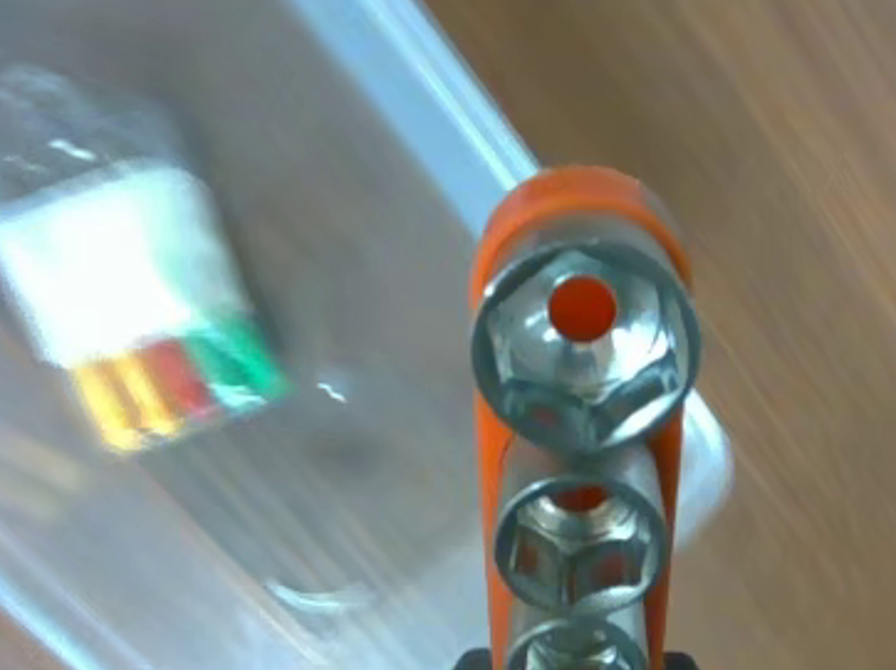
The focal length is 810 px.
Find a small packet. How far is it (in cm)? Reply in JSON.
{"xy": [95, 226], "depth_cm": 25.8}
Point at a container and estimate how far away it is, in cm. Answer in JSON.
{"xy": [238, 569], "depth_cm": 32.1}
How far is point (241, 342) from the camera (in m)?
0.285
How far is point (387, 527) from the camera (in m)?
0.332
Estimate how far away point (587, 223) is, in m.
0.063
